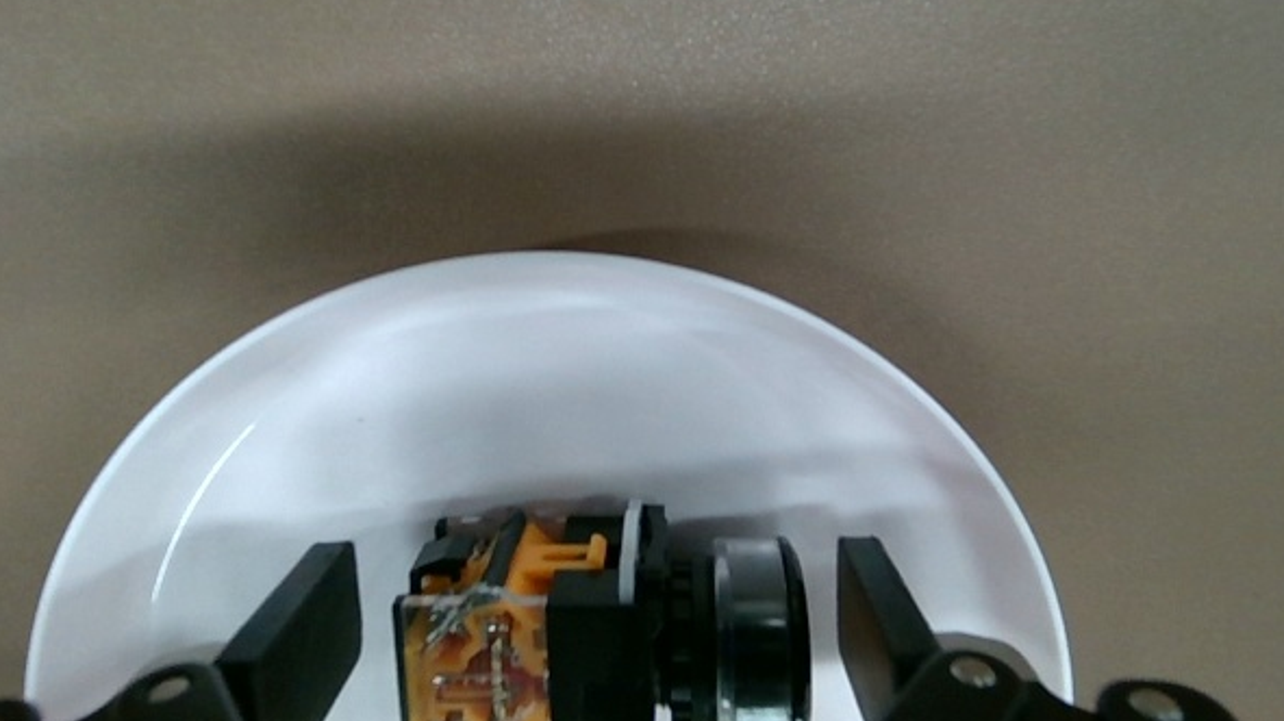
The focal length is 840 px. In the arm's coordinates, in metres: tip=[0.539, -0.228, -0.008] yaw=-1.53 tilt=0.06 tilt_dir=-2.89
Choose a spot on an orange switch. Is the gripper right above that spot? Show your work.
Orange switch: at (583, 637)
Spot straight below the gripper: (596, 556)
Offset right in the image ≈ -0.001 m
Offset up in the image ≈ 0.004 m
Image right, in the arm's axes = (cos(yaw), sin(yaw)) = (cos(-1.53), sin(-1.53)) = (0.041, -0.999)
Image up, in the arm's axes = (-sin(yaw), cos(yaw)) = (0.999, 0.041)
Move = offset right × image right + offset up × image up = -0.001 × (0.041, -0.999) + 0.004 × (0.999, 0.041) = (0.004, 0.001) m
New position = tip + move = (0.539, -0.228) + (0.004, 0.001) = (0.543, -0.227) m
Length of the move = √(0.004² + 0.001²) = 0.004 m
Lined up (within 0.02 m)? 0.004 < 0.02, so yes
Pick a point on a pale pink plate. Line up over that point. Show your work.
Pale pink plate: at (561, 378)
Spot straight below the gripper: (596, 556)
Offset right in the image ≈ -0.004 m
Offset up in the image ≈ 0.038 m
Image right, in the arm's axes = (cos(yaw), sin(yaw)) = (cos(-1.53), sin(-1.53)) = (0.041, -0.999)
Image up, in the arm's axes = (-sin(yaw), cos(yaw)) = (0.999, 0.041)
Move = offset right × image right + offset up × image up = -0.004 × (0.041, -0.999) + 0.038 × (0.999, 0.041) = (0.038, 0.006) m
New position = tip + move = (0.539, -0.228) + (0.038, 0.006) = (0.577, -0.222) m
Length of the move = √(0.038² + 0.006²) = 0.038 m
Lined up before moving (within 0.02 m)? 0.038 ≥ 0.02, so no
